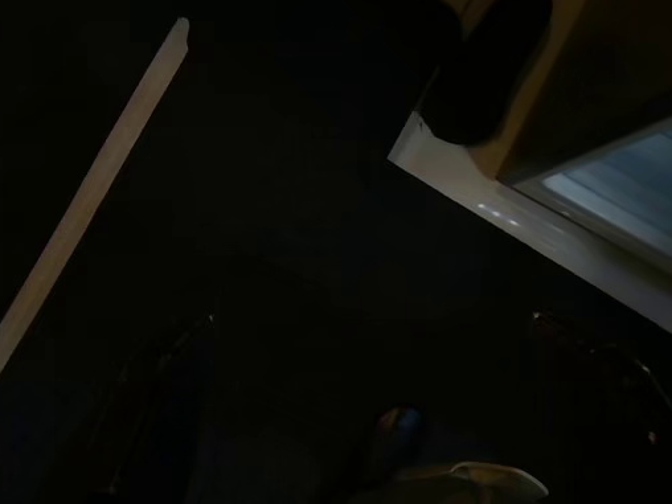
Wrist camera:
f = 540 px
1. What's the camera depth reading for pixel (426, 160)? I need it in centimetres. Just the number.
68.7
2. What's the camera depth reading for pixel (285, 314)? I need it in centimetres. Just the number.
67.2
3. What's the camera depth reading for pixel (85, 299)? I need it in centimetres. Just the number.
66.1
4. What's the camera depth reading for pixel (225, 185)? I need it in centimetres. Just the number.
67.9
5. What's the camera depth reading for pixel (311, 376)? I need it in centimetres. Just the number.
66.8
